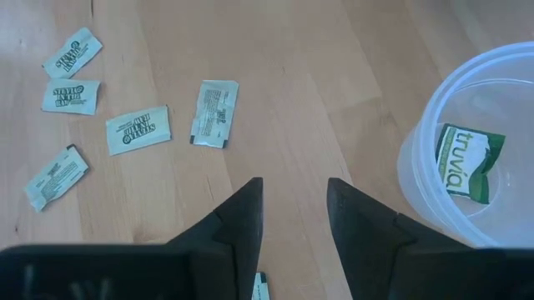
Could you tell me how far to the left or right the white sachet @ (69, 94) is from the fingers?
Best guess: 20.7 centimeters to the left.

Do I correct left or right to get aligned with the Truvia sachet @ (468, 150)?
My answer: right.

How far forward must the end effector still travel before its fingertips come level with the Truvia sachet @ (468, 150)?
Close to 8.7 centimeters.

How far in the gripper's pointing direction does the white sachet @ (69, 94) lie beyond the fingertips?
17.5 centimeters or so.

